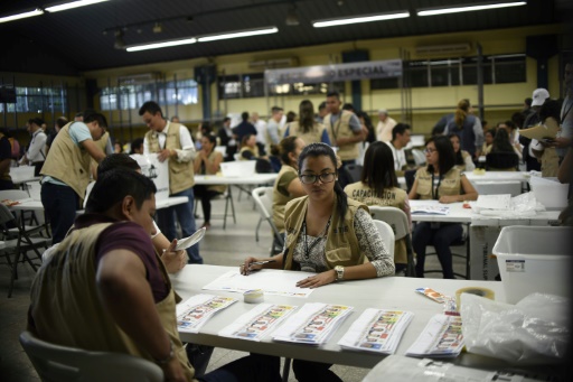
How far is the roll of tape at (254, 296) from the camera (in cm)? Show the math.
Edge pixels: (243, 296), (264, 296)
Actual size ≈ 7.9 cm
Size in pixels = 264 − 243 = 21 px
Focal length ≈ 550 px
Distance from the camera = focal length × actual size / size in pixels = 550 × 7.9 / 21 = 206.9 cm
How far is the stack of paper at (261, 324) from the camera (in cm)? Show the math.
Edge pixels: (218, 334), (296, 307)
Actual size ≈ 27.6 cm
Size in pixels = √((296 − 218)² + (334 − 307)²) = 83 px
Distance from the camera = focal length × actual size / size in pixels = 550 × 27.6 / 83 = 182.9 cm
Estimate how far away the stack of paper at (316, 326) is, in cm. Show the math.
Edge pixels: (272, 339), (352, 308)
Actual size ≈ 27.6 cm
Size in pixels = √((352 − 272)² + (339 − 308)²) = 86 px
Distance from the camera = focal length × actual size / size in pixels = 550 × 27.6 / 86 = 176.5 cm
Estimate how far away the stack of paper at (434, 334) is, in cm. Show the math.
Edge pixels: (407, 349), (462, 348)
Actual size ≈ 15.9 cm
Size in pixels = √((462 − 407)² + (349 − 348)²) = 55 px
Distance from the camera = focal length × actual size / size in pixels = 550 × 15.9 / 55 = 159.0 cm
